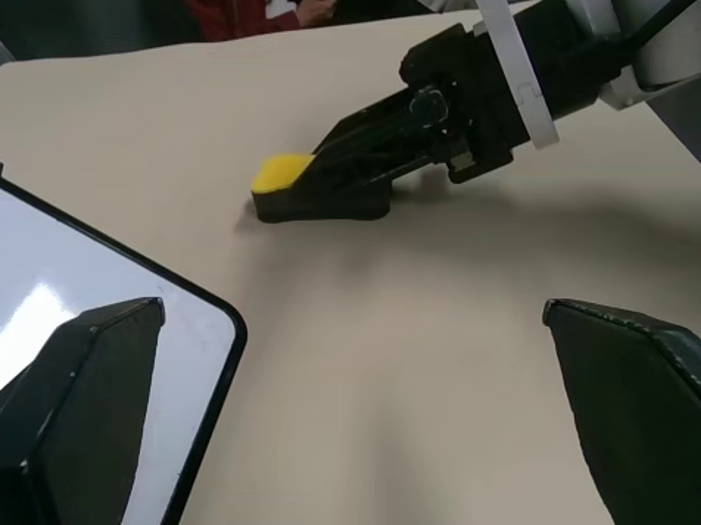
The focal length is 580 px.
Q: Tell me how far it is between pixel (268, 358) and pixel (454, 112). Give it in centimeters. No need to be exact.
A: 13 centimeters
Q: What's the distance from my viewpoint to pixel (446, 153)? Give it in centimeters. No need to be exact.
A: 25 centimeters
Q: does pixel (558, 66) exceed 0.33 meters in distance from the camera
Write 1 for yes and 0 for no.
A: 0
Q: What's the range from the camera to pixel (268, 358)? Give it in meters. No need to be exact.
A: 0.22 meters
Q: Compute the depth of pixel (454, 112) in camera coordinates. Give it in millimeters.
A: 245 millimeters
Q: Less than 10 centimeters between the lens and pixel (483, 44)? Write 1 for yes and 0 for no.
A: 0
